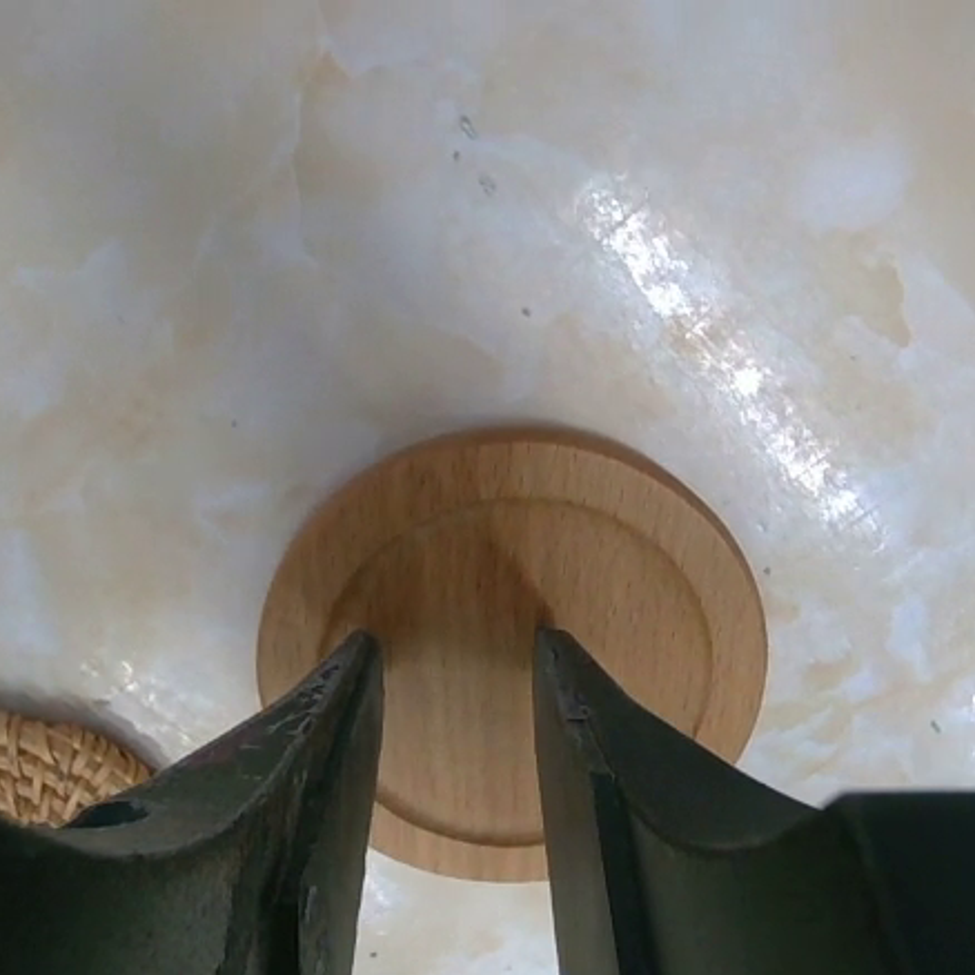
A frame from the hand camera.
**The gripper needs to line up with the rattan coaster seen at (32, 769); what side-to-side move does that take?
A: right 7.9 centimetres
B: left 7.9 centimetres**
B

**find the forward offset of the brown coaster seen at (473, 539) from the fingertips along the gripper's pointing direction**
1.4 centimetres.

